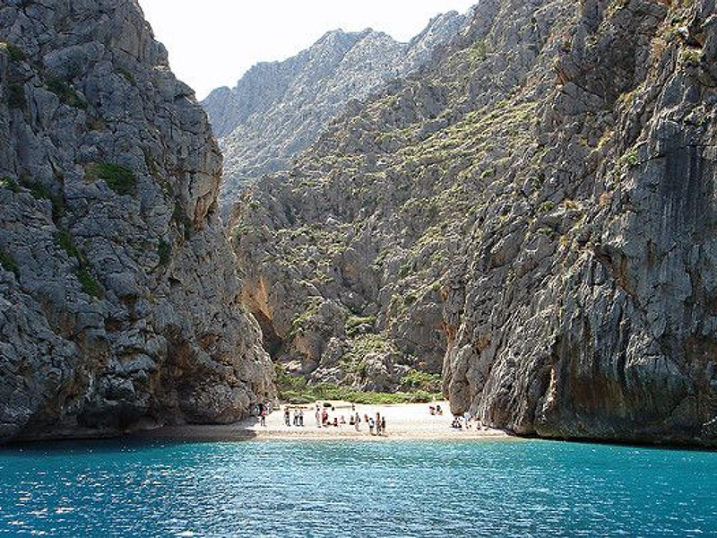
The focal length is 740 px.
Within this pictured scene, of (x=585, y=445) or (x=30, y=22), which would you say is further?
(x=30, y=22)

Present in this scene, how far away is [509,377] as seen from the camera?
6625 cm

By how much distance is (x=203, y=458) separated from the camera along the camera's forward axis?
2008 inches

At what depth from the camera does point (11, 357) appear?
51656mm

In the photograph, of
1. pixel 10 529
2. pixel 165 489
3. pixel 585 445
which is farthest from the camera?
pixel 585 445

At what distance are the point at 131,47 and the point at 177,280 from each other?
86.6ft

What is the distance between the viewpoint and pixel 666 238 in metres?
55.2

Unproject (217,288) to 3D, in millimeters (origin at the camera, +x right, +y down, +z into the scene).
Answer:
(-14314, 1954, 75000)

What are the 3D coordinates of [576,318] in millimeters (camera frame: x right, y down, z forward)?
(17464, 3981, 59188)

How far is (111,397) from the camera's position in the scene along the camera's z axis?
58656 mm

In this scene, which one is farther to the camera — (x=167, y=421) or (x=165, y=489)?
(x=167, y=421)

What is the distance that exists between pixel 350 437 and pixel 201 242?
2456cm

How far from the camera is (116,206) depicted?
6456 cm

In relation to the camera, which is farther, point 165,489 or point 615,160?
point 615,160

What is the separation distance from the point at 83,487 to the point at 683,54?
52.6m

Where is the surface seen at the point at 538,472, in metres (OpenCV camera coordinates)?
(10.80, 12.25, 44.44)

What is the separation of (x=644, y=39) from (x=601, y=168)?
40.4ft

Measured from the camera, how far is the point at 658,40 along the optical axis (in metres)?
63.6

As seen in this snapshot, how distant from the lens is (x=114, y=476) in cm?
4169

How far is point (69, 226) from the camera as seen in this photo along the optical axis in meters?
61.9

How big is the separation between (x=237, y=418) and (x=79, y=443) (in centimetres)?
2054

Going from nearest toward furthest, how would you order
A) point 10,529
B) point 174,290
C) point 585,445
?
point 10,529
point 585,445
point 174,290

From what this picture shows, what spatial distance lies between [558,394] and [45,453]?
38741 millimetres
